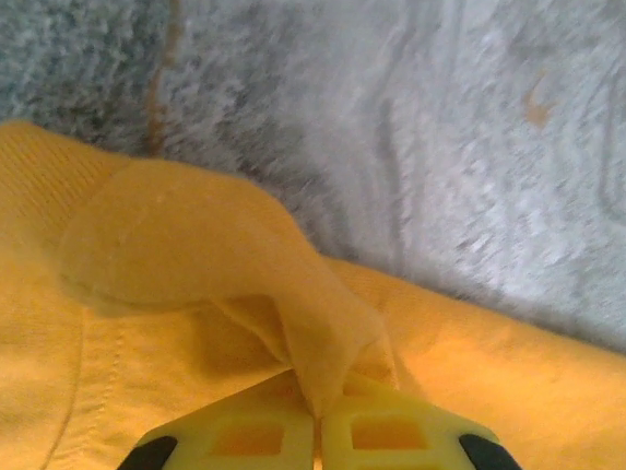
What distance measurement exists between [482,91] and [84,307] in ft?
0.269

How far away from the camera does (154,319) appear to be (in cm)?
8.5

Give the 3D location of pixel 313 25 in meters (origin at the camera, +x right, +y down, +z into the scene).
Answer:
(0.000, -0.031, 0.063)

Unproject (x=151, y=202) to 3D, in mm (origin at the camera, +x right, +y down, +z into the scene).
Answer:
(-25, -5, 67)

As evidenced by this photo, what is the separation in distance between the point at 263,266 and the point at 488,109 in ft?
0.165

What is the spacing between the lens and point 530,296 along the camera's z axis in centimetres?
11.5

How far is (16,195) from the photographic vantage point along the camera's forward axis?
0.199 feet

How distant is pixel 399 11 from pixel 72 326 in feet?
0.259

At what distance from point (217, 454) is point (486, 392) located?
9.2 cm

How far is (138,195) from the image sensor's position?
6.6cm

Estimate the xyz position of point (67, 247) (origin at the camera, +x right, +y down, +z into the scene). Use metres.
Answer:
(-0.039, 0.002, 0.066)

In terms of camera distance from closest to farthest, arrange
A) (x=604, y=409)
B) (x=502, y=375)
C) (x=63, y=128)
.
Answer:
(x=63, y=128), (x=502, y=375), (x=604, y=409)

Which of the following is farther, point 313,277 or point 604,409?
point 604,409

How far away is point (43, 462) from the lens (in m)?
0.096

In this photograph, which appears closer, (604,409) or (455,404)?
(455,404)

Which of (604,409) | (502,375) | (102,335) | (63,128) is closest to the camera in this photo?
(63,128)

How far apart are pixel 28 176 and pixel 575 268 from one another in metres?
0.123

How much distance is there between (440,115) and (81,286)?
0.069 metres

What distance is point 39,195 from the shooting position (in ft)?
0.201

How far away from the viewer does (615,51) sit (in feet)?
0.261

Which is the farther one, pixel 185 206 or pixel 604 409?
pixel 604 409

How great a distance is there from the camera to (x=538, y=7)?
0.232 ft

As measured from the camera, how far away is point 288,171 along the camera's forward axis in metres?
0.075
